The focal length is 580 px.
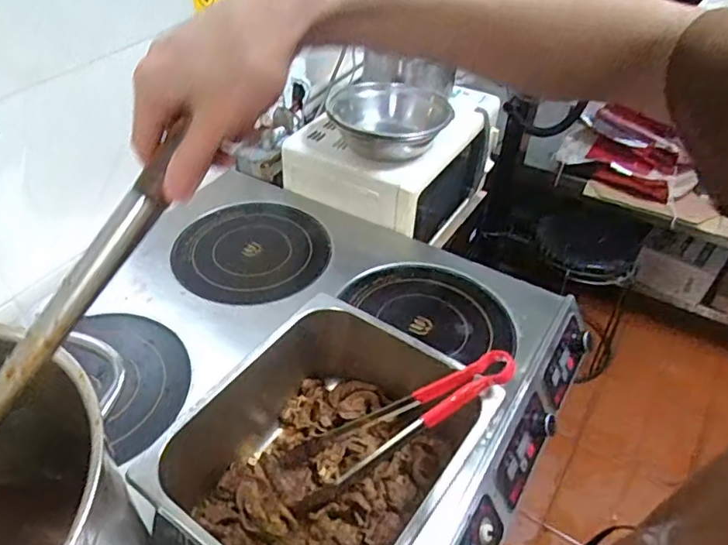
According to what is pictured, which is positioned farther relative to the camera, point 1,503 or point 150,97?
point 1,503

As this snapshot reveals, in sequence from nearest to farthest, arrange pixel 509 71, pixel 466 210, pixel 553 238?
pixel 509 71
pixel 466 210
pixel 553 238

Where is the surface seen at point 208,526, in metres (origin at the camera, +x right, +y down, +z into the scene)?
(-0.169, 0.276, 0.617)

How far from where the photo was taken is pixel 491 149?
1372mm

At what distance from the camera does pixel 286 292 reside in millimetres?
972

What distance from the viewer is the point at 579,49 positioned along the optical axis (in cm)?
44.4

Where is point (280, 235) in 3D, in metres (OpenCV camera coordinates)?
(-0.155, -0.068, 1.051)

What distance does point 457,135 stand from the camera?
123.3 centimetres

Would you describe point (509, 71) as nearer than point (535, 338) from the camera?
Yes

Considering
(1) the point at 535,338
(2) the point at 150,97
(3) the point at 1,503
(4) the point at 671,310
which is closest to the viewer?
(2) the point at 150,97

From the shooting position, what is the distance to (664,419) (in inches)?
80.67

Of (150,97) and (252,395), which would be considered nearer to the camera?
(150,97)

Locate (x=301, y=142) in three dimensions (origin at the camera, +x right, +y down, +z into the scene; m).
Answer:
(-0.122, -0.249, 1.103)

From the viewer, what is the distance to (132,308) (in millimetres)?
911

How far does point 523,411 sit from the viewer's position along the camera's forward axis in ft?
2.653

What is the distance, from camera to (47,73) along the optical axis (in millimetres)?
833

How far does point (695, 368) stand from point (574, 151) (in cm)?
86.1

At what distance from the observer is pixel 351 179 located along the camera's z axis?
107.4cm

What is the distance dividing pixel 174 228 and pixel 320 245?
0.976 ft

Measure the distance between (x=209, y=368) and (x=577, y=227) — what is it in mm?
1366

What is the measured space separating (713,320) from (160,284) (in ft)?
6.035

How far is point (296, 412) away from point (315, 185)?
50.7cm

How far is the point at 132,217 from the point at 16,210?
662 millimetres
